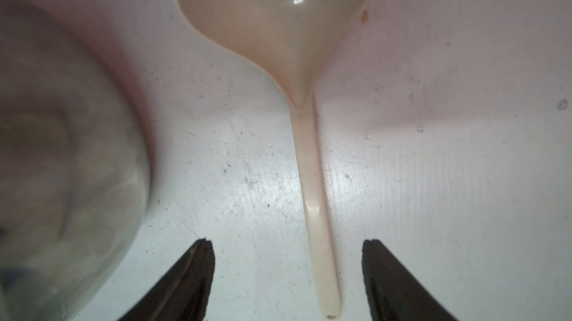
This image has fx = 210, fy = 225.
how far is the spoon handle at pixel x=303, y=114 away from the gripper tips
About 8.3 cm
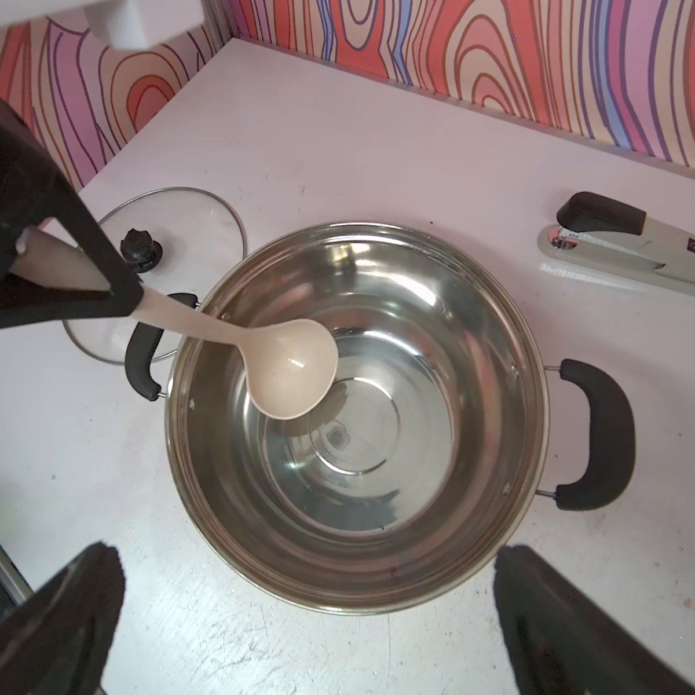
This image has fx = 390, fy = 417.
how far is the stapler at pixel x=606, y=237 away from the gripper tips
About 41.5 cm
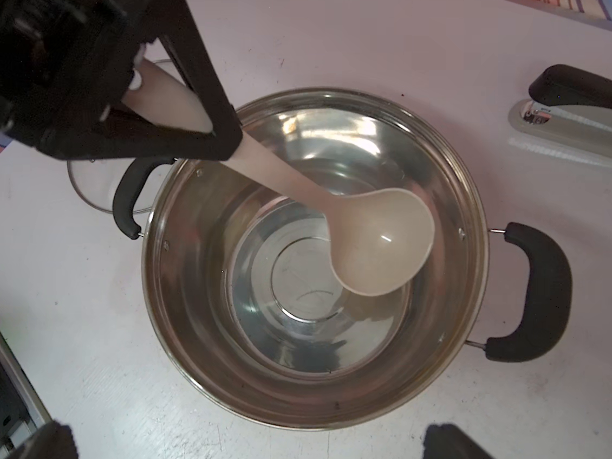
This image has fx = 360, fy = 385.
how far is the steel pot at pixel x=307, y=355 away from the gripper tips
About 27.5 cm
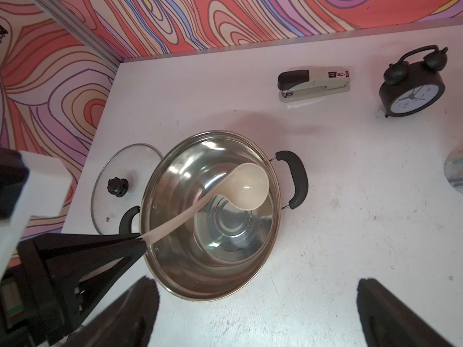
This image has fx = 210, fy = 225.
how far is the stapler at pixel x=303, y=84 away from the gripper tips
About 42.2 cm
